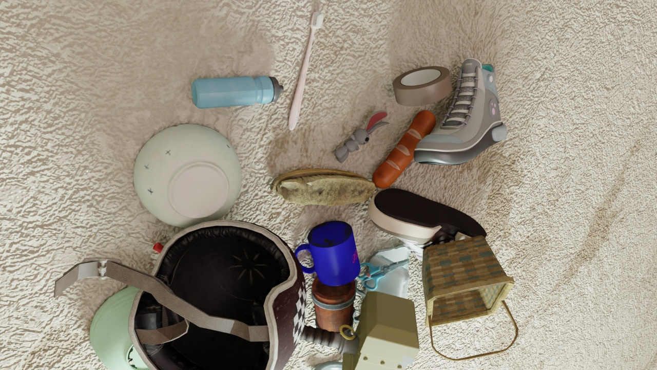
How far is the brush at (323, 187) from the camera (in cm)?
79.2
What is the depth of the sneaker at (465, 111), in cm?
81.2
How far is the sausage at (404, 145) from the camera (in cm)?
84.6
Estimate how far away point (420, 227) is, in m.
0.85
